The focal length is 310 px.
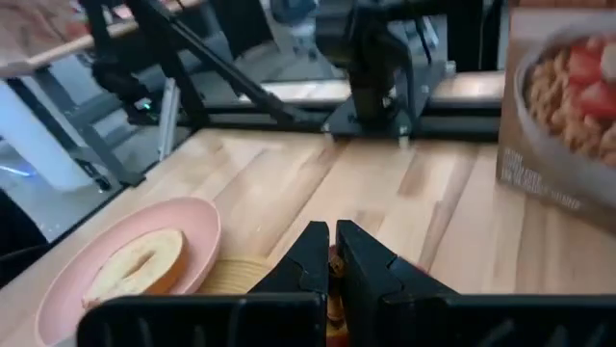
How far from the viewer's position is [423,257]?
10.60 inches

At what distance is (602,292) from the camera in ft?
0.691

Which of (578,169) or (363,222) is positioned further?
(363,222)

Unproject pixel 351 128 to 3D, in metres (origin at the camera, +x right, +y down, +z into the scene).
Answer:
(0.063, -0.064, 0.423)

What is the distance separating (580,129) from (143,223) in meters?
0.446

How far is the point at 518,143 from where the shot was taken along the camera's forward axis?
266 millimetres

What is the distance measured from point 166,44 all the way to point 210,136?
17.2cm

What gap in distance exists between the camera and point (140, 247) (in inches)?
13.52

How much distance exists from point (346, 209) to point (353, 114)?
16.6 cm

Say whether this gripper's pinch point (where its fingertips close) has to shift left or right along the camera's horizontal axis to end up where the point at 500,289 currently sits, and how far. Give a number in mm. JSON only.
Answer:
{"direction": "right", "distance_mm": 135}

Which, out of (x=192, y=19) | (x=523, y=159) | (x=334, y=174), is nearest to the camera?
(x=523, y=159)

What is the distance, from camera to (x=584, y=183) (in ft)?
0.763

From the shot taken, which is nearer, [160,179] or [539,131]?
[539,131]

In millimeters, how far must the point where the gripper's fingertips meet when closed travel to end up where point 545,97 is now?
216

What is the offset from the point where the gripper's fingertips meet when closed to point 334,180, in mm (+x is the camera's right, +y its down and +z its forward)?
(25, -13, 276)

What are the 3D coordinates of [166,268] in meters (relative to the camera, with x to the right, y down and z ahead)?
(-0.135, 0.090, 0.303)

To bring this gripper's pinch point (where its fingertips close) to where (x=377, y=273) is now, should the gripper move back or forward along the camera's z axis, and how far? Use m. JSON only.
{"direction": "back", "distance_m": 0.043}

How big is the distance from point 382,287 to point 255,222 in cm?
31.6

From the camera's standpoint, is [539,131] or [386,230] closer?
[539,131]

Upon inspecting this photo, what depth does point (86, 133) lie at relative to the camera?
5.912 feet

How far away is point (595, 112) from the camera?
203mm

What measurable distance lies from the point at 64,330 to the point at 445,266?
360 millimetres

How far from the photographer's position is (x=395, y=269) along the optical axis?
0.222ft

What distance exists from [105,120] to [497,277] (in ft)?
7.169

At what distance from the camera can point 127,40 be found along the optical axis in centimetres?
197.6

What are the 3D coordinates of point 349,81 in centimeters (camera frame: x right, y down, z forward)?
(5.8, -12.2, 40.3)

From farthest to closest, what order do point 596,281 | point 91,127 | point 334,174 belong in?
point 91,127, point 334,174, point 596,281
